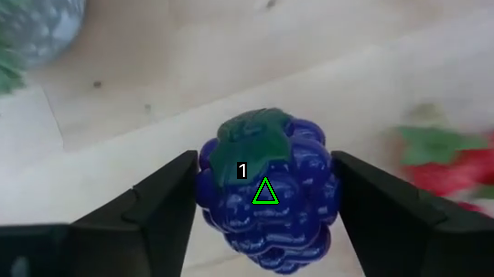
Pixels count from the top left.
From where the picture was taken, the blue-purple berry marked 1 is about 8.0 centimeters away.
